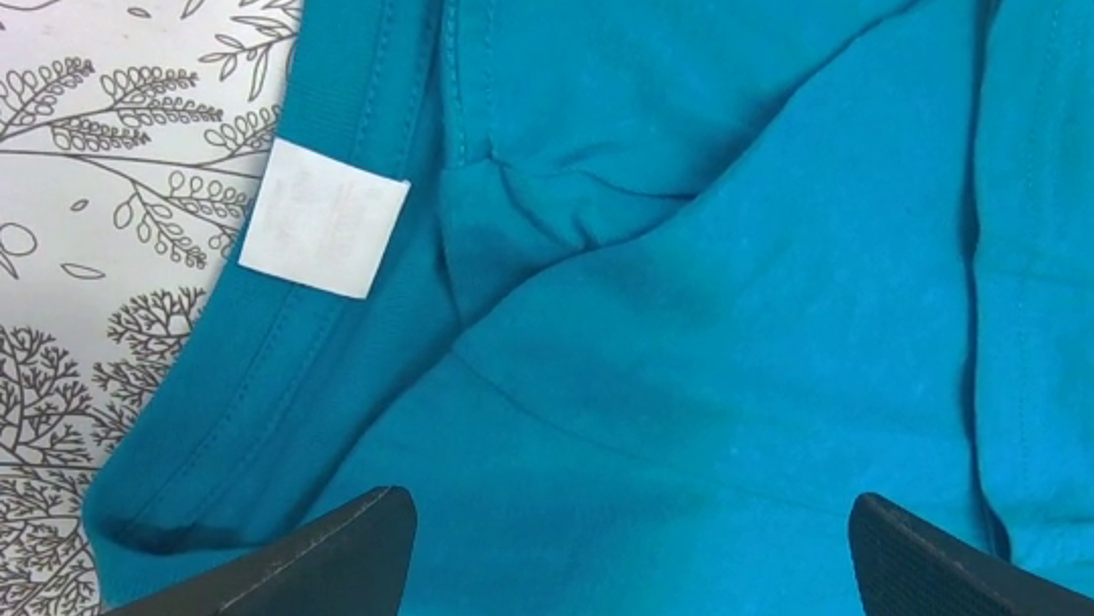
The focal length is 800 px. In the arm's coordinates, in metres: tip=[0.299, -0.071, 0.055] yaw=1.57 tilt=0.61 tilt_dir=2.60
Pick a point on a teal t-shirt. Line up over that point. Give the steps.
Teal t-shirt: at (799, 217)
Spot straight below the gripper: (576, 444)
Offset right in the picture ~ 0.050 m
Offset up in the picture ~ 0.049 m
Picture right, in the arm's axes = (cos(yaw), sin(yaw)) = (cos(1.57), sin(1.57)) = (0.001, 1.000)
Picture up, in the arm's axes = (-sin(yaw), cos(yaw)) = (-1.000, 0.001)
Move = offset right * picture right + offset up * picture up = 0.050 * (0.001, 1.000) + 0.049 * (-1.000, 0.001) = (-0.049, 0.050) m
Goal = tip + move = (0.299, -0.071) + (-0.049, 0.050) = (0.250, -0.021) m
Length of the move = sqrt((-0.049)**2 + 0.050**2) = 0.070 m
Lined up before the move (within 0.02 m)? 0.070 >= 0.02, so no
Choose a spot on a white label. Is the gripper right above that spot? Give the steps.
White label: at (327, 213)
Spot straight below the gripper: (576, 444)
Offset right in the picture ~ -0.046 m
Offset up in the picture ~ 0.052 m
Picture right, in the arm's axes = (cos(yaw), sin(yaw)) = (cos(1.57), sin(1.57)) = (0.001, 1.000)
Picture up, in the arm's axes = (-sin(yaw), cos(yaw)) = (-1.000, 0.001)
Move = offset right * picture right + offset up * picture up = -0.046 * (0.001, 1.000) + 0.052 * (-1.000, 0.001) = (-0.052, -0.046) m
Goal = tip + move = (0.299, -0.071) + (-0.052, -0.046) = (0.247, -0.117) m
Length of the move = sqrt((-0.052)**2 + (-0.046)**2) = 0.069 m
Lined up (within 0.02 m)? 0.069 >= 0.02, so no
